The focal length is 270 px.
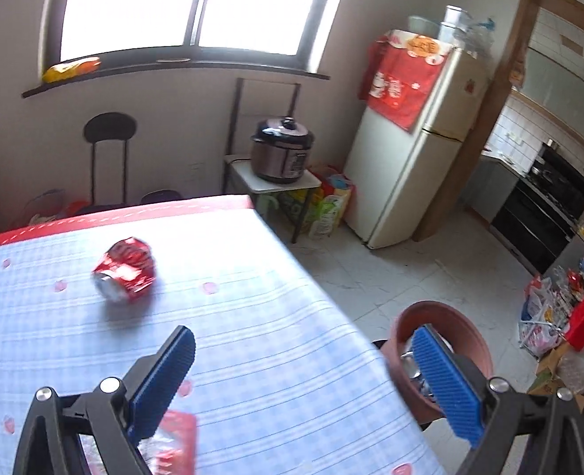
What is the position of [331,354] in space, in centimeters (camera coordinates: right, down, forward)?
(5.1, 15.4, 33.6)

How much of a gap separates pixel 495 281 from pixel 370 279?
53.39 inches

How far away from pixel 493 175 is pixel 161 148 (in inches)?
124.20

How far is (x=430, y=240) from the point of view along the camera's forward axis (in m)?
2.046

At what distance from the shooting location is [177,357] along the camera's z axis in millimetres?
87

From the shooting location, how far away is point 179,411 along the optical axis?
25.3cm

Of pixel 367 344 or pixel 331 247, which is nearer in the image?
pixel 367 344

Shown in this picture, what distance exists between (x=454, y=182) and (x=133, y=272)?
196.8 centimetres

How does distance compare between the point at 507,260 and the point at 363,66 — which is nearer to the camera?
the point at 363,66

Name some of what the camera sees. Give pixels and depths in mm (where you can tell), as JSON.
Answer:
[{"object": "crushed red can", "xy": [126, 270], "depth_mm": 348}, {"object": "red-and-clear wrapper", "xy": [171, 451]}, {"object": "table", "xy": [260, 323], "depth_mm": 374}, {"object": "brown bucket", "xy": [473, 331], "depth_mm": 479}]

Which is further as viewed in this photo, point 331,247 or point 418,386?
point 331,247

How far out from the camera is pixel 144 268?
364 mm

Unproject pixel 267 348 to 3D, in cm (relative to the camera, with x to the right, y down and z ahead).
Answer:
(-3.4, 14.9, 34.6)

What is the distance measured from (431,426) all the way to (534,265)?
245.7cm

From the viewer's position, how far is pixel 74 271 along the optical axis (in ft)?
1.152

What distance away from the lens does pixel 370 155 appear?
156.7 cm

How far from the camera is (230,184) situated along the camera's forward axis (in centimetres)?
150.2

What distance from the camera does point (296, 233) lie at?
1599mm
